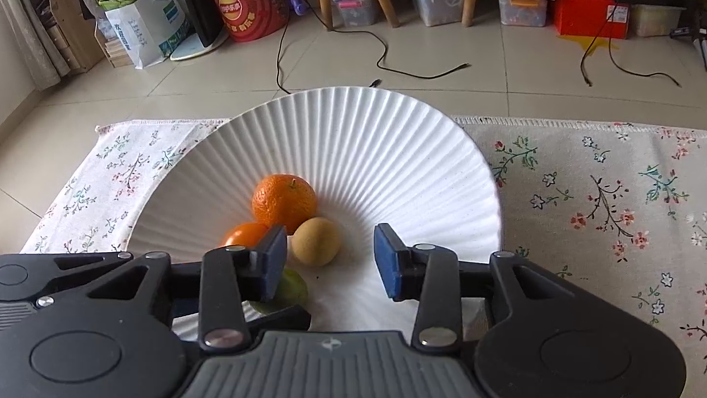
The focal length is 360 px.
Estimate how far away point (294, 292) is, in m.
0.16
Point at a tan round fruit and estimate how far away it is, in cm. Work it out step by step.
Location: (315, 244)
Edge pixels: (297, 228), (335, 256)
Size in pixels = sqrt((335 - 297)^2 + (256 - 228)^2) = 47 px
True size: about 2.4 cm
Depth = focal length * true size / size in pixels = 360 * 2.4 / 47 = 18.4 cm
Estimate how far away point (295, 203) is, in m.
0.20
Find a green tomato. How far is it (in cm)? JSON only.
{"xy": [293, 290], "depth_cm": 16.3}
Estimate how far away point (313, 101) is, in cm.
24.6
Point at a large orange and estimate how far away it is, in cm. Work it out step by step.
Location: (285, 200)
Edge pixels: (254, 189), (315, 214)
Size in pixels = sqrt((315 - 254)^2 + (214 - 189)^2) = 66 px
True size: about 3.7 cm
Depth = focal length * true size / size in pixels = 360 * 3.7 / 66 = 20.2 cm
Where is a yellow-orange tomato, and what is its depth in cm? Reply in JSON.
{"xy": [239, 233], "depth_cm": 18.9}
